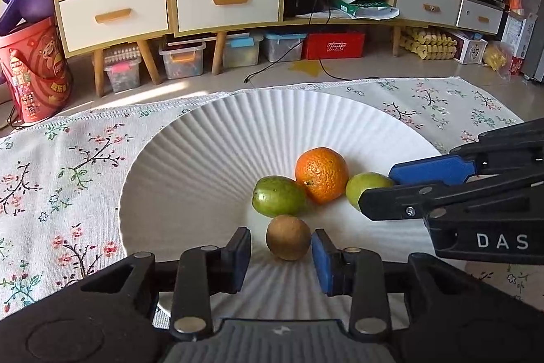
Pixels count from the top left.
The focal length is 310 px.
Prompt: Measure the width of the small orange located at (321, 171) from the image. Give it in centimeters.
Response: 3 cm

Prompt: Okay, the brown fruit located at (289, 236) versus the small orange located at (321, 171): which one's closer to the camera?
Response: the brown fruit

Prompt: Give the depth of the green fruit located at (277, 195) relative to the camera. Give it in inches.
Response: 7 in

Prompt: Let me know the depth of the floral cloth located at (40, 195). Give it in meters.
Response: 0.19 m

